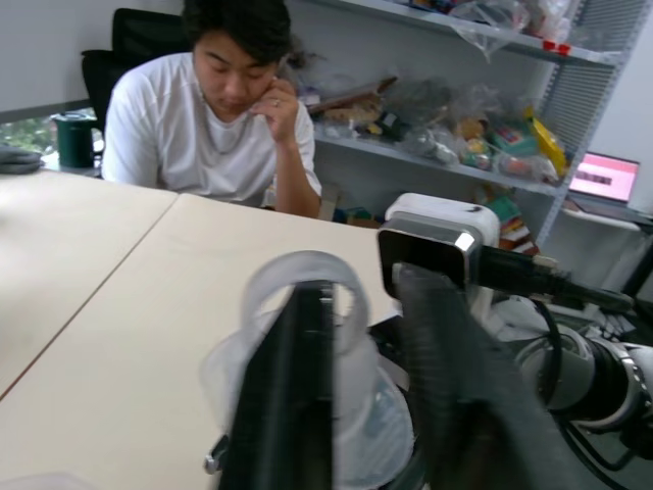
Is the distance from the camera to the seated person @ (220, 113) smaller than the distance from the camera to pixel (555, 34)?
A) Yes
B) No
A) Yes
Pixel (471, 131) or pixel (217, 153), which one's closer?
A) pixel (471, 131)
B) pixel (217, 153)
B) pixel (217, 153)
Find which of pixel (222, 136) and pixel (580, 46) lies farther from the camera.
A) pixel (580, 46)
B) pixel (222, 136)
A) pixel (580, 46)
